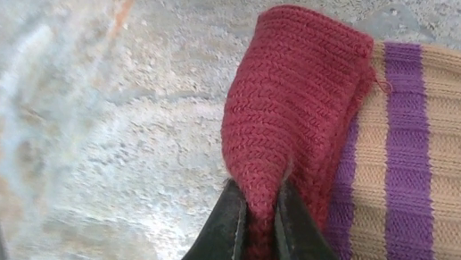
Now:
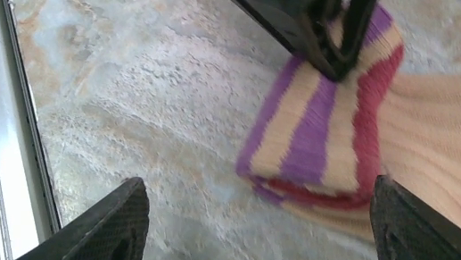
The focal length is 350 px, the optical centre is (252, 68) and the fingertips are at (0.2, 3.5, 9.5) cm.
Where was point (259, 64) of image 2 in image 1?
[204, 102]
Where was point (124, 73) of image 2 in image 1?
[75, 173]
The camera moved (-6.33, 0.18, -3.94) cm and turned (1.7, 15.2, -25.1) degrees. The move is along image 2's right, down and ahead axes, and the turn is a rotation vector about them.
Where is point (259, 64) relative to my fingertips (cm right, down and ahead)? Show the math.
Same point in image 1: (204, 102)
Lens distortion: small
Corrected for the turn = (204, 102) rotated by (-1.7, -15.2, 25.1) degrees = (93, 69)
Parallax in x = 93 - 259 = -166 px
Pixels from centre = 93 - 252 = -159 px
Depth = (focal length * move right - pixels from centre * move ahead) / parallax = (350 * (-6.33) - (-159) * (-3.94)) / (-166) = (-2215.5 - 626.46) / (-166) = -2841.96 / (-166) = 17.1 cm
Right of the camera = (x - centre x) * depth / focal length = (259 - 252) * 17.1 / 350 = 0.3 cm
Down from the camera = (y - centre y) * depth / focal length = (64 - 68) * 17.1 / 350 = -0.2 cm
Offset = (right, down, depth) - fingertips = (0.3, -0.2, 17.1) - (0.2, 3.5, 9.5) = (0.1, -3.7, 7.6) cm
Between the fingers? no
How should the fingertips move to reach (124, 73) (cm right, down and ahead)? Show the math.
Same point in image 1: (75, 173)
Lens distortion: small
Corrected for the turn = (75, 173) rotated by (-1.7, -15.2, 25.1) degrees = (-103, 81)
Parallax in x = -103 - 124 = -227 px
Pixels from centre = -103 - 252 = -355 px
Depth = (focal length * move right - pixels from centre * move ahead) / parallax = (350 * (-6.33) - (-355) * (-3.94)) / (-227) = (-2215.5 - 1398.7) / (-227) = -3614.2 / (-227) = 15.9 cm
Right of the camera = (x - centre x) * depth / focal length = (124 - 252) * 15.9 / 350 = -5.8 cm
Down from the camera = (y - centre y) * depth / focal length = (73 - 68) * 15.9 / 350 = 0.2 cm
Offset = (right, down, depth) - fingertips = (-5.8, 0.2, 15.9) - (0.2, 3.5, 9.5) = (-6.0, -3.3, 6.4) cm
Between the fingers? no
